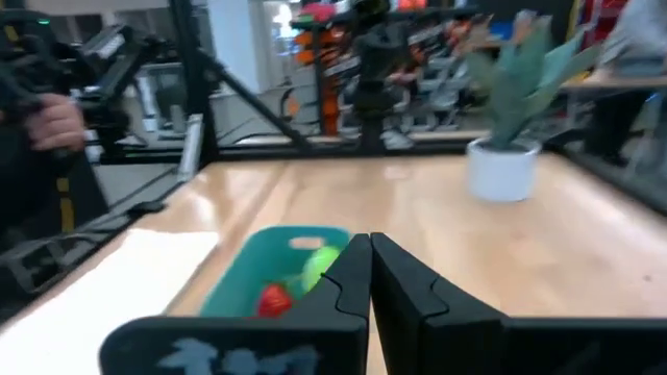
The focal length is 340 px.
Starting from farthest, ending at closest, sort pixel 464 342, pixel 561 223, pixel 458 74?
pixel 458 74 > pixel 561 223 > pixel 464 342

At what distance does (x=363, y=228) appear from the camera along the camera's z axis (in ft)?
1.533

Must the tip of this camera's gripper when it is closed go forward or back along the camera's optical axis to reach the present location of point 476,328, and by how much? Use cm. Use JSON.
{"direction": "back", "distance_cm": 6.9}

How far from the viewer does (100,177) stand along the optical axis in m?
2.656

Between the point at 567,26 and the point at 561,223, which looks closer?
the point at 561,223

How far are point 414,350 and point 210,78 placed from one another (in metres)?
0.770

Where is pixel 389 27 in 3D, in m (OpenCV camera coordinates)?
(0.077, -0.228, 0.473)

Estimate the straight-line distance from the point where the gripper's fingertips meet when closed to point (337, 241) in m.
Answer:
0.237

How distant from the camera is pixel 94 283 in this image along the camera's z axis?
0.374 meters

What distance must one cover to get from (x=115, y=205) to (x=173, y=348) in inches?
125.71

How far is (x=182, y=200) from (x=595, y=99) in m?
3.478

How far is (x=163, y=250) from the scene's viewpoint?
1.396ft

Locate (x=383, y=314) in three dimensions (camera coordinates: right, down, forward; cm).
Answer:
(1.2, 3.1, 8.4)

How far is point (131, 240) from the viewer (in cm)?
44.9

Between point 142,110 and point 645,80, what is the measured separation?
420.5cm

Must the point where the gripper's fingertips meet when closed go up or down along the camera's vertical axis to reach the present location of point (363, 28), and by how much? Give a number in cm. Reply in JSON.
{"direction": "up", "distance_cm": 25.1}

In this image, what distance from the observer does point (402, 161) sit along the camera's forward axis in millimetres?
703

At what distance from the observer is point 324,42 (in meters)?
2.512

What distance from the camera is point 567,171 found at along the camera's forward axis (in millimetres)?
598

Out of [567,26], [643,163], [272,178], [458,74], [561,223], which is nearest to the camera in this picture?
[561,223]

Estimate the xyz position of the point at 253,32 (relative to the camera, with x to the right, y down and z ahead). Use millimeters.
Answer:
(-1133, -2186, 4690)

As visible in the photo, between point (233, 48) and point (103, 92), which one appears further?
point (233, 48)

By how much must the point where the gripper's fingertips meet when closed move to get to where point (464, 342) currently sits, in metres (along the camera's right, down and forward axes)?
(0.006, 0.001, -0.066)

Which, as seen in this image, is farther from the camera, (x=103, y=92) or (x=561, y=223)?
(x=103, y=92)

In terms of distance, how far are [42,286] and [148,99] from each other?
3.725 metres

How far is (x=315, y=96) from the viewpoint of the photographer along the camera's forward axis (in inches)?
107.56

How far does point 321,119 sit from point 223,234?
7.559ft
